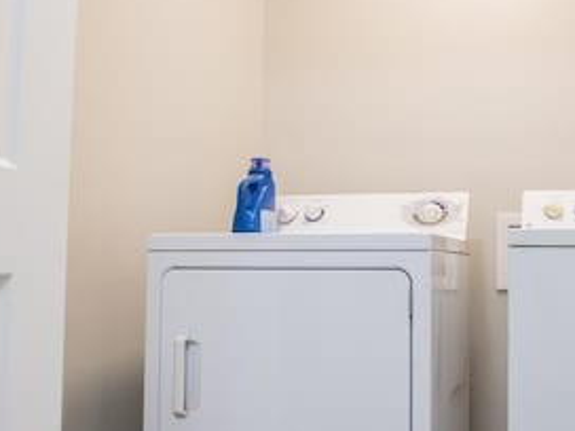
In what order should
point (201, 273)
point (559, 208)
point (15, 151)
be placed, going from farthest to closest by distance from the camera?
point (559, 208) > point (201, 273) > point (15, 151)

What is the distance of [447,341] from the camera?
1.46 metres

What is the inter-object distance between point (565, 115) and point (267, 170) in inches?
43.5

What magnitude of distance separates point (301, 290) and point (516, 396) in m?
0.55

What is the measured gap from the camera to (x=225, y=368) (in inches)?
56.4

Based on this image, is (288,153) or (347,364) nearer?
(347,364)

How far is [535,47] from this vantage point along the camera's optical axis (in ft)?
6.58

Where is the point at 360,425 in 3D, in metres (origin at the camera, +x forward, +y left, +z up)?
(1.29, -0.17, -0.48)

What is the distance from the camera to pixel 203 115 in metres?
2.14

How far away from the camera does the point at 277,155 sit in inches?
96.4

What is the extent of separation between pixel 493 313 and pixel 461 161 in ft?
1.94

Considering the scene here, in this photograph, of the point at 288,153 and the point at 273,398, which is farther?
the point at 288,153

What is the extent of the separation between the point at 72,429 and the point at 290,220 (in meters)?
0.91

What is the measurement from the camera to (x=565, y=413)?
42.3 inches

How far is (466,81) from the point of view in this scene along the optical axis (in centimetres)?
211

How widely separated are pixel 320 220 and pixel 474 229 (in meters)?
0.58

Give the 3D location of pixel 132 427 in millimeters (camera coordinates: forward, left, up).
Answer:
(1785, 414, -612)

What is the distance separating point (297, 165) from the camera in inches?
94.7

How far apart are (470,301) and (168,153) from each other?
1.12 metres

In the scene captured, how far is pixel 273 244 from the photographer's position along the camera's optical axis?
141 cm

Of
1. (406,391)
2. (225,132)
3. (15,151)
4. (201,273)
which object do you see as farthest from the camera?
(225,132)

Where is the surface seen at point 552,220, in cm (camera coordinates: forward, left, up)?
(176, -89, -2)

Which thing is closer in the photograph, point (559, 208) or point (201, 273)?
point (201, 273)
